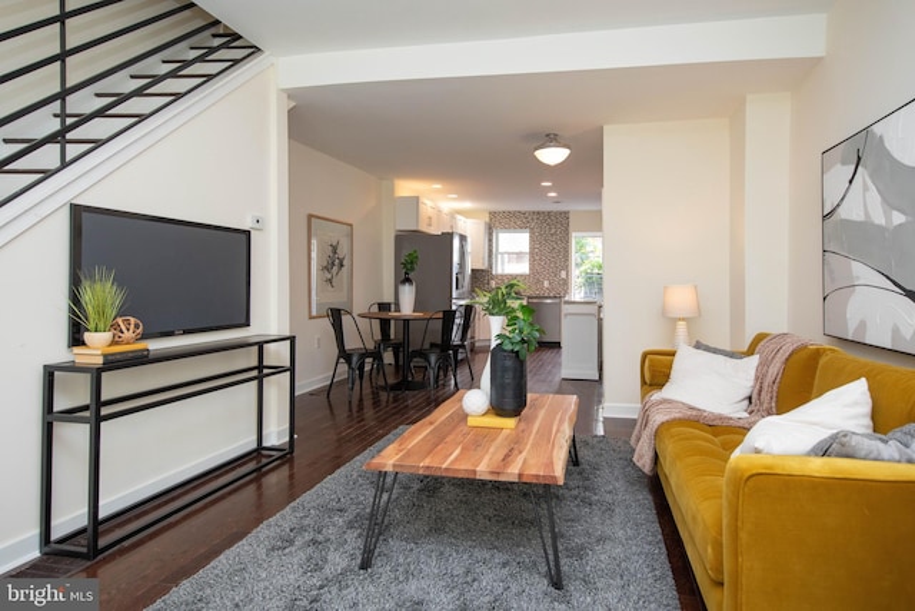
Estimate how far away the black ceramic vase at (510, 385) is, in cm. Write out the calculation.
Edges: (500, 344), (499, 416)
Physical size ~ 33.6 cm
Size in pixels = sqrt((500 - 499)**2 + (416 - 344)**2) = 72 px
Focal length ~ 560 px
Distance = focal length * physical size / size in pixels = 560 * 33.6 / 72 = 261.3 cm
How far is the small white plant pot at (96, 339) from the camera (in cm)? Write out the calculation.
Edges: (83, 339), (112, 338)
Physical size ~ 12.6 cm
Size in pixels = sqrt((112 - 83)**2 + (339 - 338)**2) = 29 px
Distance = focal length * physical size / size in pixels = 560 * 12.6 / 29 = 243.3 cm
